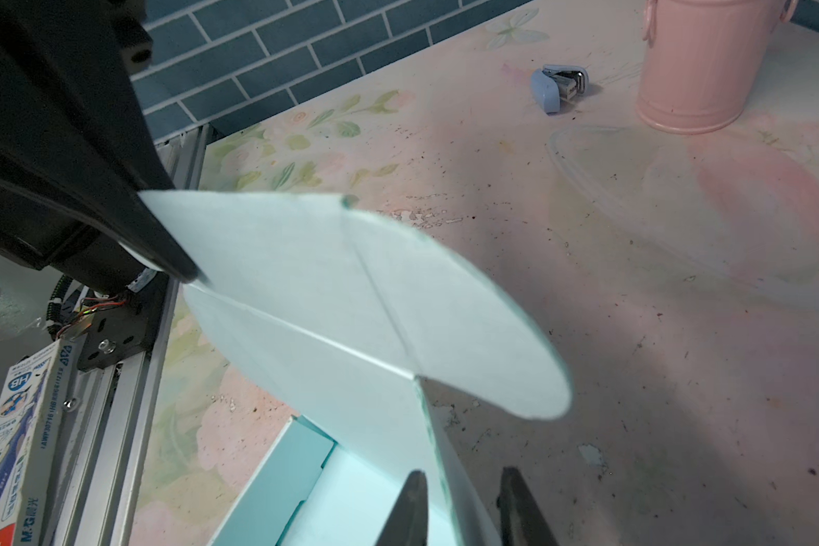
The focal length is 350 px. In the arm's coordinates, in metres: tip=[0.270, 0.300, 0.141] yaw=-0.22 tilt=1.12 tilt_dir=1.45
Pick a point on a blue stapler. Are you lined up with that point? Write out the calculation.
Blue stapler: pixel (557, 85)
Going straight down, the gripper lands at: (501, 530)
Offset right in the image ~ 0.091 m
Offset up in the image ~ 0.359 m
Image right, in the arm's axes = (cos(yaw), sin(yaw)) = (cos(-0.22), sin(-0.22)) = (0.976, -0.218)
Image up, in the arm's axes = (-sin(yaw), cos(yaw)) = (0.218, 0.976)
Move = offset right * image right + offset up * image up = 0.091 * (0.976, -0.218) + 0.359 * (0.218, 0.976) = (0.167, 0.331) m
Target = tip + move = (0.270, 0.300) + (0.167, 0.331) = (0.437, 0.631) m
Length of the move = sqrt(0.167**2 + 0.331**2) = 0.371 m
Lined up (within 0.02 m)? 0.371 >= 0.02, so no
